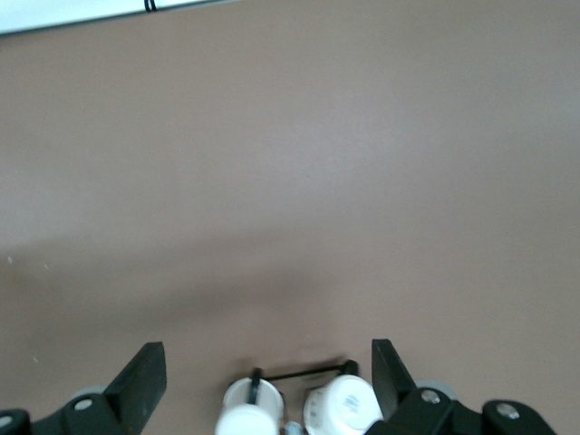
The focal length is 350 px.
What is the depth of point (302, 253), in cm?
62.8
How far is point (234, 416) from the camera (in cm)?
49.0
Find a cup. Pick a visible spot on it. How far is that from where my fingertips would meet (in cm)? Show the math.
Where the fingertips would meet: at (269, 346), depth: about 16.4 cm
Cup: at (252, 411), depth: about 49.3 cm
Ahead = object depth - fingertip depth = 49.3 - 16.4 = 32.9 cm
Right of the fingertips: about -4.6 cm
Down from the fingertips: about 21.3 cm
Straight-line distance = sqrt(ahead^2 + right^2 + down^2) = sqrt(32.9^2 + (-4.6)^2 + 21.3^2) = 39.5 cm
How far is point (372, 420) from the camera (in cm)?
50.2
